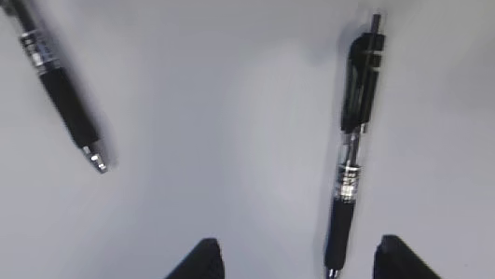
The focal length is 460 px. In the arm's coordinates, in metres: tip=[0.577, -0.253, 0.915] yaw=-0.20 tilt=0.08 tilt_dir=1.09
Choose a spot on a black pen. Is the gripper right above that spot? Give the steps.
Black pen: pixel (34, 36)
Going straight down, the gripper lands at: (285, 123)
Error right in the picture ≈ -0.115 m
Error up in the picture ≈ 0.043 m
Picture right, in the arm's axes = (cos(yaw), sin(yaw)) = (cos(-0.20), sin(-0.20)) = (0.980, -0.199)
Picture up, in the arm's axes = (-sin(yaw), cos(yaw)) = (0.199, 0.980)
Move = error right × picture right + error up × picture up = -0.115 × (0.980, -0.199) + 0.043 × (0.199, 0.980) = (-0.104, 0.065) m
New position = tip + move = (0.577, -0.253) + (-0.104, 0.065) = (0.473, -0.188) m
Distance to move = √((-0.104)² + 0.065²) = 0.123 m
Lined up (within 0.02 m)? 0.123 ≥ 0.02, so no
